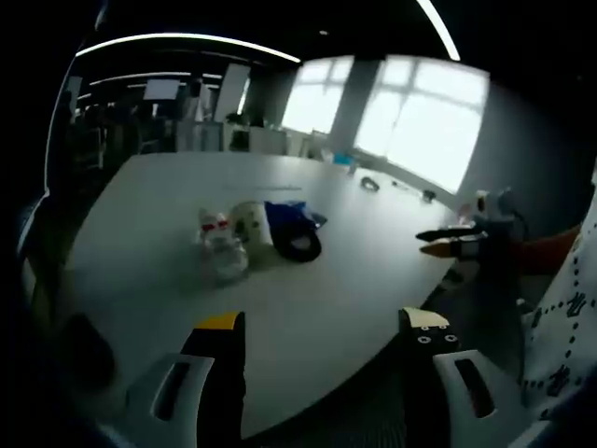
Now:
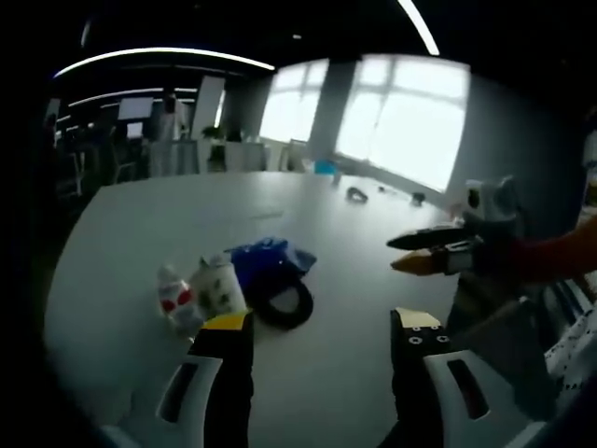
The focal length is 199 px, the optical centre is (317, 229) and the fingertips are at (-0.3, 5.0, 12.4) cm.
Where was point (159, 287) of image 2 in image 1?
[201, 217]
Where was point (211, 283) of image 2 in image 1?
[246, 213]
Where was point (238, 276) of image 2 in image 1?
[267, 215]
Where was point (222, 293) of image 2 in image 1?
[255, 220]
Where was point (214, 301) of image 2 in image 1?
[247, 225]
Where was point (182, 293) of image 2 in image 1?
[220, 221]
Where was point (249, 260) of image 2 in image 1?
[274, 210]
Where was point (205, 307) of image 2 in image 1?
[239, 232]
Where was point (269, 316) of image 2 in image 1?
[286, 251]
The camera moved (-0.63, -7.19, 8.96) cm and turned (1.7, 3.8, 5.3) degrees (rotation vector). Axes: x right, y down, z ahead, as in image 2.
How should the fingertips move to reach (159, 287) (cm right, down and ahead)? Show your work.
Match in image 1: (201, 217)
Lens distortion: too large to triangulate
Depth by eye ≈ 20.0 cm
Right of the camera ≈ -21.7 cm
Down from the camera ≈ 7.9 cm
From the fingertips = (right, down, depth) − fingertips = (-21.7, 7.9, 20.0) − (-0.3, 5.0, 12.4) = (-21.4, 2.9, 7.6) cm
Between the fingers? no
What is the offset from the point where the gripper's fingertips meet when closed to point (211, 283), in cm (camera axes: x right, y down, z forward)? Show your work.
Match in image 1: (246, 213)
Lens distortion: too large to triangulate
Depth by eye ≈ 21.3 cm
Right of the camera ≈ -13.1 cm
Down from the camera ≈ 6.6 cm
From the fingertips = (right, down, depth) − fingertips = (-13.1, 6.6, 21.3) − (-0.3, 5.0, 12.4) = (-12.8, 1.6, 8.9) cm
Between the fingers? no
